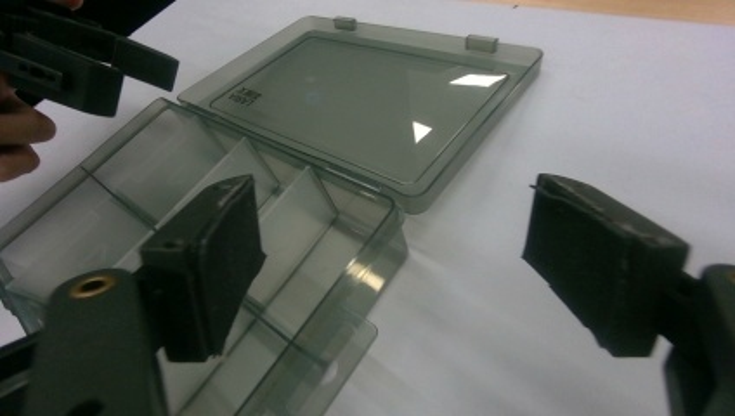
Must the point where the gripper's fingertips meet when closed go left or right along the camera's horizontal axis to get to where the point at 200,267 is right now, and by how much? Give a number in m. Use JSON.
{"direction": "left", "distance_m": 0.040}

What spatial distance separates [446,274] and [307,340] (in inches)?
2.81

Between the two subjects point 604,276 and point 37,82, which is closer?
point 604,276

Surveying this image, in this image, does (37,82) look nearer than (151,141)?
Yes

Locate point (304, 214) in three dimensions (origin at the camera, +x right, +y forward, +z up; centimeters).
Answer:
(-3.0, 18.0, -0.3)

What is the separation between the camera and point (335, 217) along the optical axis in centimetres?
20.1

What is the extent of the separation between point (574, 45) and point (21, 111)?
0.344 m

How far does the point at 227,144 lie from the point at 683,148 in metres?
0.245

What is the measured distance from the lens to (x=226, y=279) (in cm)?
8.0

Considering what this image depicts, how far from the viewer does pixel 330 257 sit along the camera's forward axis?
191 mm

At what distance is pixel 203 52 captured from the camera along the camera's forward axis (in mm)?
357

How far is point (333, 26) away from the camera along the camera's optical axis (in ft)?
1.039

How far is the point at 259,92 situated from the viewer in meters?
0.290

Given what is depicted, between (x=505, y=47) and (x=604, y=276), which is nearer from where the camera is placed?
(x=604, y=276)

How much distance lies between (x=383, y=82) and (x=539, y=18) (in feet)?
0.372

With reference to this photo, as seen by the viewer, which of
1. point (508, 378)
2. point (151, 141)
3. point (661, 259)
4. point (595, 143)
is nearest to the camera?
point (661, 259)

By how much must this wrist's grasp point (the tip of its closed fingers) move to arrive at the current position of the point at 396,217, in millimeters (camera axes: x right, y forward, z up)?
(3, 37, 3)

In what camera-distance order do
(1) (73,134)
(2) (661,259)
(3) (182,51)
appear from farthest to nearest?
(3) (182,51)
(1) (73,134)
(2) (661,259)

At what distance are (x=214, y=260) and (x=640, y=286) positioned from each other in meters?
0.079

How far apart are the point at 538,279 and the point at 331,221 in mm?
102

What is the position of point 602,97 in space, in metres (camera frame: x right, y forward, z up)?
(0.127, 0.202, 0.059)

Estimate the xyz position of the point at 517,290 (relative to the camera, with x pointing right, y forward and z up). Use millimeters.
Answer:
(63, 158, -35)

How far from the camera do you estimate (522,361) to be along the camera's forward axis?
0.143 metres

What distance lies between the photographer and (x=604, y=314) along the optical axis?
0.234 feet

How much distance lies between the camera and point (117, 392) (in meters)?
0.046

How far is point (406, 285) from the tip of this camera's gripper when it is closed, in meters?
0.067

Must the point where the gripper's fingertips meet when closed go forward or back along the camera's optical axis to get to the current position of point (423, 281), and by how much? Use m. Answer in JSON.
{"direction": "forward", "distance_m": 0.059}
